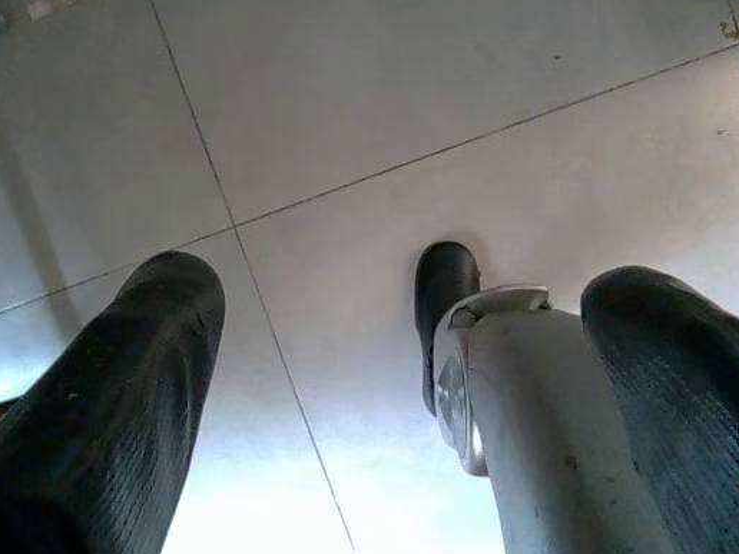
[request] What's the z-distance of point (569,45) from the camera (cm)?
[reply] 58.1 cm
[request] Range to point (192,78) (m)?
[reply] 0.606 m
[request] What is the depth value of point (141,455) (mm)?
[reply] 66 mm
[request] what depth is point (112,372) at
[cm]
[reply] 6.6 cm
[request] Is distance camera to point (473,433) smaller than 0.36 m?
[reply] Yes
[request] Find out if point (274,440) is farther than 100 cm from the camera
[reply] No
